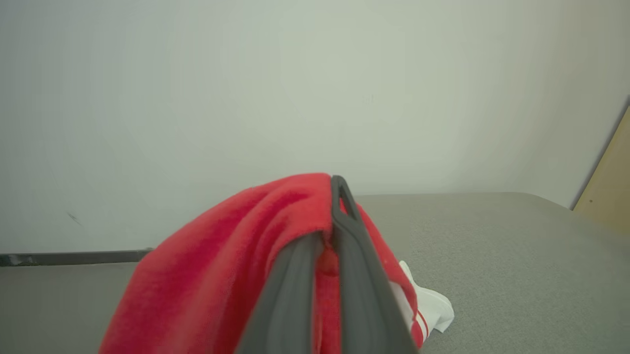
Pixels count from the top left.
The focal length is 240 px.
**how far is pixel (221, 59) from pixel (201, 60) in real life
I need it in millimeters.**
51 mm or so.

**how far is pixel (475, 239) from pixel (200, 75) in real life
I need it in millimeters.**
776 mm or so.

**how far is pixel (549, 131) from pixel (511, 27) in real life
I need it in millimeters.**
432 mm or so.

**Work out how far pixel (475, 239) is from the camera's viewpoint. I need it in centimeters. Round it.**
It's roughly 51 cm from the lens.

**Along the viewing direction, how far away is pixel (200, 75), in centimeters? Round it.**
Pixel (200, 75) sits about 64 cm away.

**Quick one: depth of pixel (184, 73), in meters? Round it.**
That's 0.63 m.

